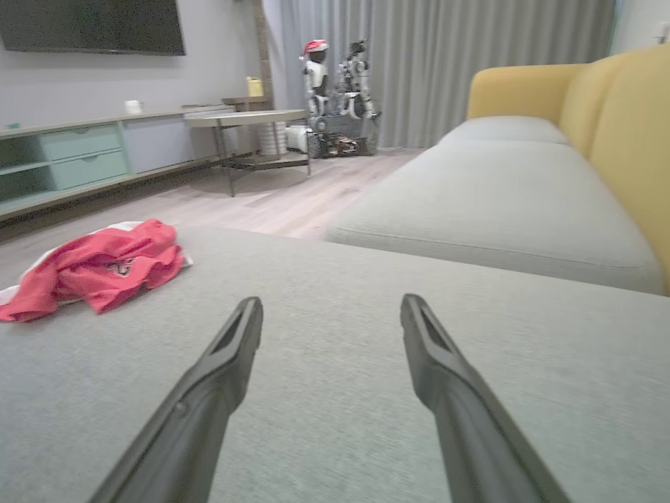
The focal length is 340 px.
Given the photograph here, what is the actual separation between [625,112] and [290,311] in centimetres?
111.3

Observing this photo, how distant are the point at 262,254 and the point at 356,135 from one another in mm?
3179

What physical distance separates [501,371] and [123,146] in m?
2.44

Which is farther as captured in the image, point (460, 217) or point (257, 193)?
point (257, 193)

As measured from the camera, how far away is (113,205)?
85.23 inches

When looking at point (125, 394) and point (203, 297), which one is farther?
point (203, 297)

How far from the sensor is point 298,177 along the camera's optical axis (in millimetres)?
2629

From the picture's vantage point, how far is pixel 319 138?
336.8 cm

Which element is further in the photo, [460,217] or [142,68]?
[142,68]

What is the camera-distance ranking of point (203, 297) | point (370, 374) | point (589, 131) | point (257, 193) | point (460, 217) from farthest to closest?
point (257, 193) → point (589, 131) → point (460, 217) → point (203, 297) → point (370, 374)

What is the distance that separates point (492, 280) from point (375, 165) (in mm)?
2651

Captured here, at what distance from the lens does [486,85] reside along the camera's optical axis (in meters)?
2.58

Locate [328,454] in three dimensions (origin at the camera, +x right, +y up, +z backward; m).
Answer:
(-0.004, -0.114, -0.185)

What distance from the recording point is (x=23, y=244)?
1.60 metres

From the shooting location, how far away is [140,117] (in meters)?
2.17

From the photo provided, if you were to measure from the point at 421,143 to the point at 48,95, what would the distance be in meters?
3.07

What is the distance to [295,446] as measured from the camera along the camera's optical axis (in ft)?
0.63

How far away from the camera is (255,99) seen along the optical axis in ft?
9.88

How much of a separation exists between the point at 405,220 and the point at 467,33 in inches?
131.19

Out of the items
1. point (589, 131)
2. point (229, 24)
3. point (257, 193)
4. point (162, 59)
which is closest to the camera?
point (589, 131)

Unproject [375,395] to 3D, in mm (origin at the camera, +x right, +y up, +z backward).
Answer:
(26, -94, -220)

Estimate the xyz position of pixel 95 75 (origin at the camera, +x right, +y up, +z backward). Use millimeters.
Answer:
(-1505, 1108, -2169)

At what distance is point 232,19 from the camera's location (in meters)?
3.11
